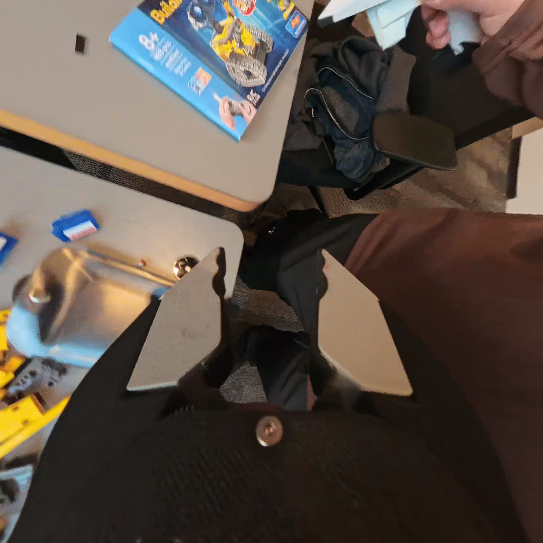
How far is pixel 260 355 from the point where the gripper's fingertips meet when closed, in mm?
517

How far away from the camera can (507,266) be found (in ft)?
0.73

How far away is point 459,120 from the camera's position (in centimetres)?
56.3

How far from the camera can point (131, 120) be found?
0.657 ft

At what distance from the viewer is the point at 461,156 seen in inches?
67.78

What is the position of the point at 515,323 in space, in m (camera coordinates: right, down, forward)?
(0.207, 0.044, 0.193)

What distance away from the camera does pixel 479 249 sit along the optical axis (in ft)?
0.82

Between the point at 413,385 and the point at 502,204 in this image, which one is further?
the point at 502,204

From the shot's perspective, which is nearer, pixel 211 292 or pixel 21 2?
pixel 211 292

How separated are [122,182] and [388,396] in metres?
1.02

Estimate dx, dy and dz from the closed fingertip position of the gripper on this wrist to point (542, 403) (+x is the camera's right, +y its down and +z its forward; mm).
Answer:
(193, 109, 10)

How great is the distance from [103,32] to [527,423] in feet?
1.49

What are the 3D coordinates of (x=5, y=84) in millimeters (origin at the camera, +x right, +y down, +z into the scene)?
(-196, -138, 168)

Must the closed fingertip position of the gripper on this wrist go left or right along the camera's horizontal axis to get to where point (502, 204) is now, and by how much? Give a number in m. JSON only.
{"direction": "right", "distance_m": 1.944}

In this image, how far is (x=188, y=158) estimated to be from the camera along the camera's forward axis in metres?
0.22

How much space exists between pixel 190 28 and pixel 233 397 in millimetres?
1085

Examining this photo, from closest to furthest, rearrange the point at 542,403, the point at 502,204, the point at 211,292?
the point at 211,292
the point at 542,403
the point at 502,204

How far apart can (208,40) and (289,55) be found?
0.300 feet

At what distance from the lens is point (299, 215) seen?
795 millimetres

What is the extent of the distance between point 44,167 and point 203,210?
0.75 m

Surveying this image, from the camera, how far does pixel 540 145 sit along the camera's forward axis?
6.026ft

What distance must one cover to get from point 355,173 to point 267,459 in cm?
67.6

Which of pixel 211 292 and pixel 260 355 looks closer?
pixel 211 292

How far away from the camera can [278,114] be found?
0.26 metres

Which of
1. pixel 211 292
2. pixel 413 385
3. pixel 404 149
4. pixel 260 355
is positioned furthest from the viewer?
pixel 260 355

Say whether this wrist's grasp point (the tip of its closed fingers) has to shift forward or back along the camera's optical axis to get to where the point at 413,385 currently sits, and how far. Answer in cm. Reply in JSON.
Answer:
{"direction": "back", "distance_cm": 9.0}

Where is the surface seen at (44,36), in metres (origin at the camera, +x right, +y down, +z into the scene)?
(-0.178, -0.184, 0.178)
